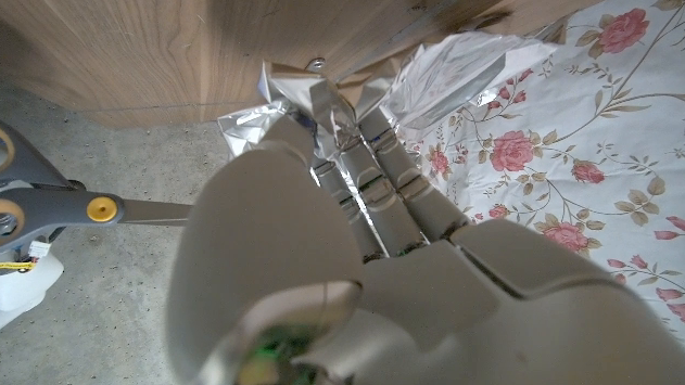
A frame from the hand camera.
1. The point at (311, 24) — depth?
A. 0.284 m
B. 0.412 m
A
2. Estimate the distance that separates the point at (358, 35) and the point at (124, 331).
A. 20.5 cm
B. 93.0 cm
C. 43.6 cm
B
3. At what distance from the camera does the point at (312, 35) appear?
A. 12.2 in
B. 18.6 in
A
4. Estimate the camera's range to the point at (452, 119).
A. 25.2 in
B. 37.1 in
A
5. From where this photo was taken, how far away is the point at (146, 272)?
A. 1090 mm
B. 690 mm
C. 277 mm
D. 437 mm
B
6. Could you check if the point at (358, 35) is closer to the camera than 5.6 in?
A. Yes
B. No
B
